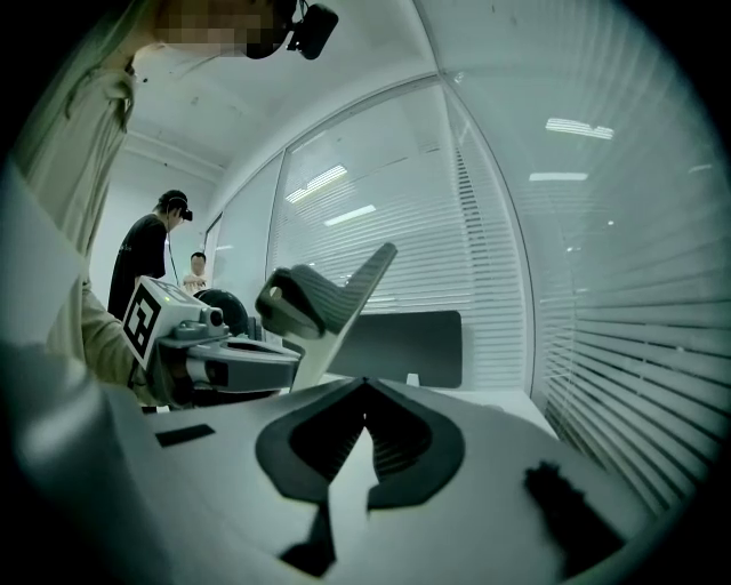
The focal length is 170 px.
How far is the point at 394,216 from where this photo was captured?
64.3 centimetres

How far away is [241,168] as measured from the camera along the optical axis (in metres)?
1.68

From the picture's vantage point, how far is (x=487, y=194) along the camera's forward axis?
486mm

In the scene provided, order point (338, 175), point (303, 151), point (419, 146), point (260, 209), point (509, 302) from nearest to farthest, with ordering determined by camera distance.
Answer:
point (509, 302) → point (419, 146) → point (338, 175) → point (303, 151) → point (260, 209)

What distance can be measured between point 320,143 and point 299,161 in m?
0.20

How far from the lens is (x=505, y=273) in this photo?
451 mm

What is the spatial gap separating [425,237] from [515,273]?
0.32 m

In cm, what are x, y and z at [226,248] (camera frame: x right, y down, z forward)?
(-142.8, -43.8, 146.0)

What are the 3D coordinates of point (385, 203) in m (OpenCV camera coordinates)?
(0.080, -0.360, 0.665)

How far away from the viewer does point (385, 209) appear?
0.66 m

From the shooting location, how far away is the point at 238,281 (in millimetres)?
1220

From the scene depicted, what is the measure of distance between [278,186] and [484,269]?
139.4 centimetres

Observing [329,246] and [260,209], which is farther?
[260,209]

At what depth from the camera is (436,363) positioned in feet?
1.60

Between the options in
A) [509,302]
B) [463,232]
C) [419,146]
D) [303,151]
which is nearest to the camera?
[509,302]

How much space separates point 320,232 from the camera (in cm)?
81.8

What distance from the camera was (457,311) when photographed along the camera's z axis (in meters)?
0.47

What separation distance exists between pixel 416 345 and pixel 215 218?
3.04m

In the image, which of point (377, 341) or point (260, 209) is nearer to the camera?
point (377, 341)

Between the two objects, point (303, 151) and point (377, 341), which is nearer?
point (377, 341)

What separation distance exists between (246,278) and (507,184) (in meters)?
1.58

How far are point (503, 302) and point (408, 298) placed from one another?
309 millimetres

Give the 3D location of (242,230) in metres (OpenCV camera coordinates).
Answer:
(-1.098, -0.543, 1.298)
